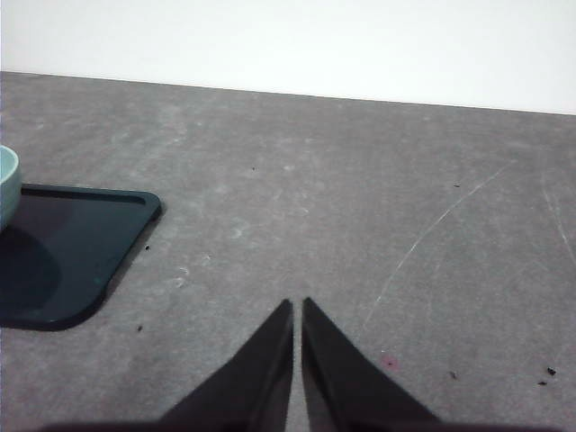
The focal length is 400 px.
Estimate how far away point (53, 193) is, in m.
0.384
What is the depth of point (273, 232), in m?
0.355
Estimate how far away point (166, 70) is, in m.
0.691
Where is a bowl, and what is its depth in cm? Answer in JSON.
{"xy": [11, 182], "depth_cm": 29.6}
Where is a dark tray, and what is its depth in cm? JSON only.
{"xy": [67, 240], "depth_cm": 32.6}
